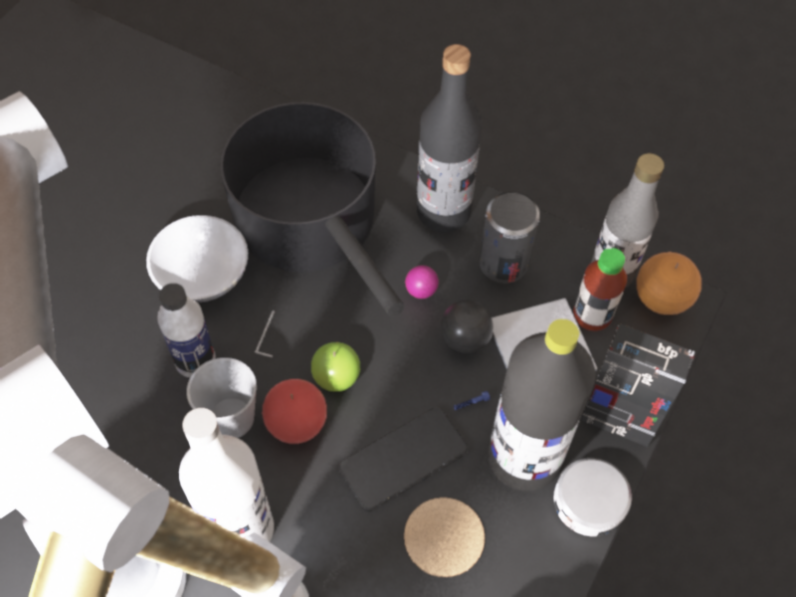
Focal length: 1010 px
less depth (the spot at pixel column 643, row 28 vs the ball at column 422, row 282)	The ball at column 422, row 282.
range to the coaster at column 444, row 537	1.2 m.
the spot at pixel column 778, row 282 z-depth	2.5 m.
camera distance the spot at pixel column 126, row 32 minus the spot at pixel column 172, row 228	0.2 m.
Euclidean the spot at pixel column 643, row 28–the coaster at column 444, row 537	2.1 m.
